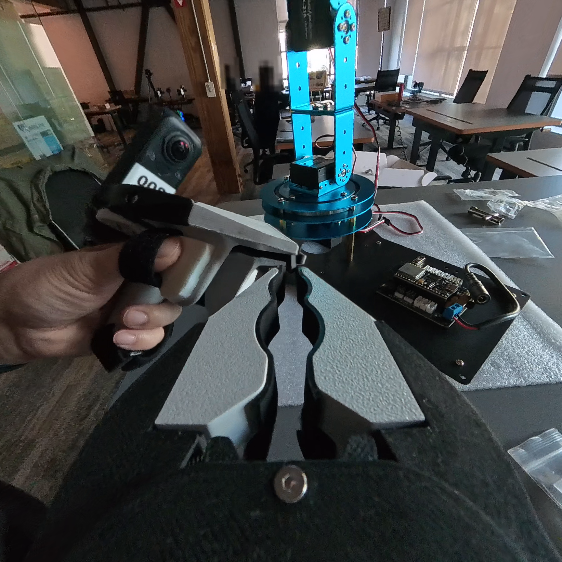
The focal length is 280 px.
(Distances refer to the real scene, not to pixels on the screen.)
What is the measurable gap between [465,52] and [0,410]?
24.615 feet

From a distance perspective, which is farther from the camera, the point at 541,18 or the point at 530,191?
the point at 541,18

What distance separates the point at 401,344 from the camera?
0.083m

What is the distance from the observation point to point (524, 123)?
6.660 feet

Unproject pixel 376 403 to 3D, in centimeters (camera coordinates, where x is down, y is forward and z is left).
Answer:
(3.1, 6.6, -2.4)

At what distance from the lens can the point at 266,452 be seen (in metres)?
0.166

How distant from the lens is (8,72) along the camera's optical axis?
2470 mm

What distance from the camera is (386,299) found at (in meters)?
0.248

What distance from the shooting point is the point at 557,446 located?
0.480ft

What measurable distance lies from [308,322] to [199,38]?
11.659ft

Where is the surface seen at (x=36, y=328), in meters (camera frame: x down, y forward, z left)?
(0.030, 0.175, 0.148)

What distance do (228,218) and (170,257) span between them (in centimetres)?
4.1

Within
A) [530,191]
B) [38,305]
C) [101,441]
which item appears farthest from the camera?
[530,191]

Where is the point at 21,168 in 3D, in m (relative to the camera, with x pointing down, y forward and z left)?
(-0.495, 1.318, 1.151)

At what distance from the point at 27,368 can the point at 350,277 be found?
202.4 cm

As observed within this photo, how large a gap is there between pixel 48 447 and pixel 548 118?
3.729 metres

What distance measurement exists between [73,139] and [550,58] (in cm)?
566.3

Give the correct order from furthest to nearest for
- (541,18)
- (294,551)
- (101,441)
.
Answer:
(541,18), (101,441), (294,551)

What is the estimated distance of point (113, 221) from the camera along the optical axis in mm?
191

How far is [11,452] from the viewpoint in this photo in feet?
3.938

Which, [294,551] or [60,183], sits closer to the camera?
[294,551]

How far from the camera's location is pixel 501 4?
4.084 m

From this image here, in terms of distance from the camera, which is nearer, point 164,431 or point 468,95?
point 164,431
